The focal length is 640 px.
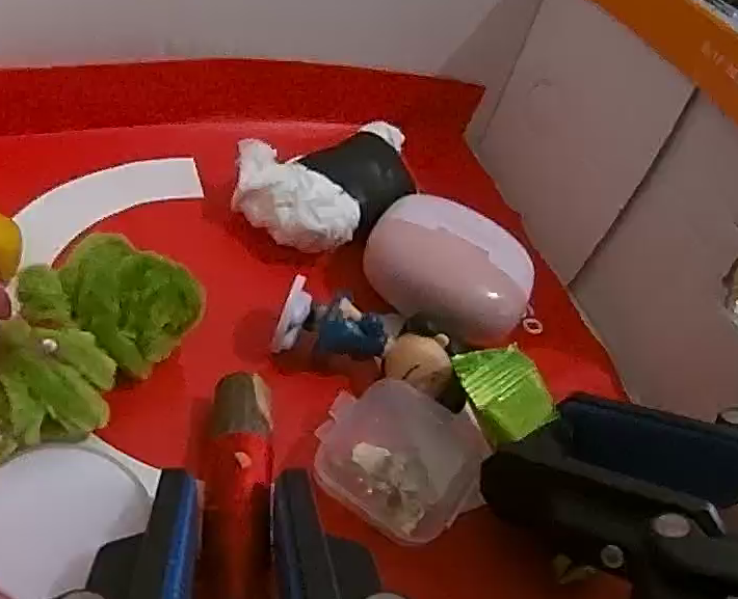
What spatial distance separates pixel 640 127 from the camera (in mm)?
196

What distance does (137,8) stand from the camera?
0.579 ft

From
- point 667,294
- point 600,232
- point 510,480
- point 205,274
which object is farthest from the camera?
point 600,232

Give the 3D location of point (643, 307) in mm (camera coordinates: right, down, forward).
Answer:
(94, 2, 203)

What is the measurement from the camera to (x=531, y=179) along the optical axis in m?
0.243

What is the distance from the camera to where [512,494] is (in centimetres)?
13.3

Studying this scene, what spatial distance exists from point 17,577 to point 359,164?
15.3 cm

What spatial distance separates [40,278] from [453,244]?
0.360 feet

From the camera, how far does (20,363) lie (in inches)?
4.19

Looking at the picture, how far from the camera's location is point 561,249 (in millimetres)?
232

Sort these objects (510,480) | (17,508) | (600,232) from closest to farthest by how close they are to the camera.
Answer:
(17,508) < (510,480) < (600,232)

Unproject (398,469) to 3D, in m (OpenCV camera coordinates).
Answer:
(0.007, 0.037, 0.138)

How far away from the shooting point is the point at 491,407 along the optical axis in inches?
5.65

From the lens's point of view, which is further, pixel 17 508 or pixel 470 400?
pixel 470 400

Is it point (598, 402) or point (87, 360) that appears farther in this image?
point (598, 402)

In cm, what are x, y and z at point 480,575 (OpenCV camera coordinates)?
(2.8, 6.3, 13.8)

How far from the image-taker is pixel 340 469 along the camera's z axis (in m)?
0.138

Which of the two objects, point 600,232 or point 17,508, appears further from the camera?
point 600,232

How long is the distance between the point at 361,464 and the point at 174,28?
0.147 m

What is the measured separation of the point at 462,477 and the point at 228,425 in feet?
0.179

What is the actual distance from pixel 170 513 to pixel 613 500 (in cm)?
8.3

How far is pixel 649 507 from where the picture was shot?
0.357 feet

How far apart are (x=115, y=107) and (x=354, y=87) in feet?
0.288
